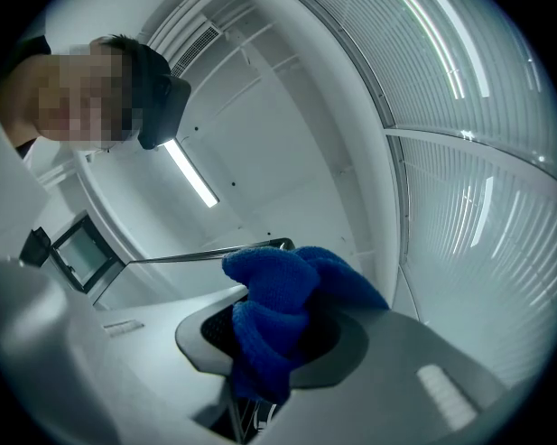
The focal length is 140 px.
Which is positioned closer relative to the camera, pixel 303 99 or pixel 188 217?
pixel 303 99

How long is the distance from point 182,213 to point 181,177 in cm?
74.6

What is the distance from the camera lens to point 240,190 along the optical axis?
2011 mm

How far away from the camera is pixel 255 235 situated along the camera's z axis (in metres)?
2.381

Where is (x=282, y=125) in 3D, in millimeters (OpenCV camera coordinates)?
(46, -1169, 1430)

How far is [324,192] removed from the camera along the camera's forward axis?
1.749 meters

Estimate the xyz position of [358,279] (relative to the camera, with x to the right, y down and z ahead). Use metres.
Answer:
(0.051, 0.036, 0.076)

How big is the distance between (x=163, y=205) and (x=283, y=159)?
2384 mm

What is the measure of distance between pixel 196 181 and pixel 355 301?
1.768m

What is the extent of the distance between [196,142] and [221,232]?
5.368 ft

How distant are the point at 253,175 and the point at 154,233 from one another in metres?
2.052

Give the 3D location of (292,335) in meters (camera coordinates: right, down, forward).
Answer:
(0.009, 0.070, 0.071)

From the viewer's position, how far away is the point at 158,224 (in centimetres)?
201.7

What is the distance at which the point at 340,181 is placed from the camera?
1.625 metres

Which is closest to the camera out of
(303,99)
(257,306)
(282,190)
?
(257,306)

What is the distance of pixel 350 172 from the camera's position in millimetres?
1533

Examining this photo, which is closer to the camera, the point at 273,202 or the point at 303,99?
the point at 303,99

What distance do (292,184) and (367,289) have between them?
180.7 centimetres

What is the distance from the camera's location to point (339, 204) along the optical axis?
178.0cm

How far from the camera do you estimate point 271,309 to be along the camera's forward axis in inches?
2.80

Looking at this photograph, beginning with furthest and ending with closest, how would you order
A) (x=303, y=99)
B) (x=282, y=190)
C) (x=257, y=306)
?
1. (x=282, y=190)
2. (x=303, y=99)
3. (x=257, y=306)

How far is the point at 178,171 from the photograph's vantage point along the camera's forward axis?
1.847 metres

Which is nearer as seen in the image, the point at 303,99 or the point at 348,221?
the point at 303,99
